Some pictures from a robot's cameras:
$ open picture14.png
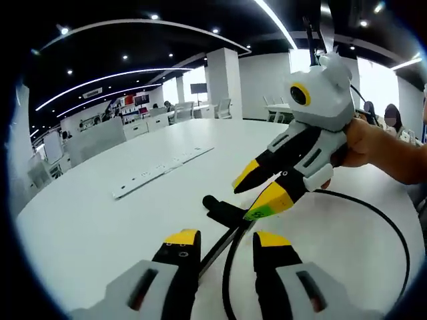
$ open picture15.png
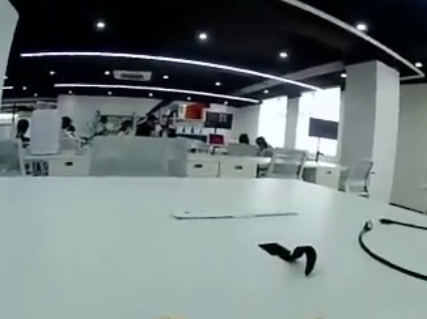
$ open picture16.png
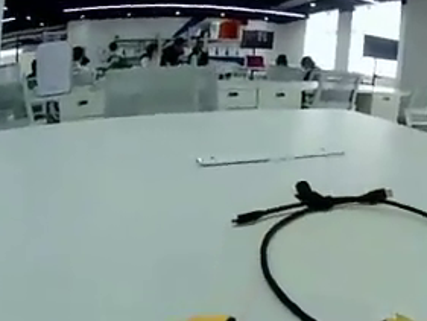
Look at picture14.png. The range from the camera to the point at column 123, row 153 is 457 mm.
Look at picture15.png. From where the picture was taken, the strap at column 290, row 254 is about 369 mm away.
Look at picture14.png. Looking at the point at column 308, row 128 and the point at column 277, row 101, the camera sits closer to the point at column 308, row 128.
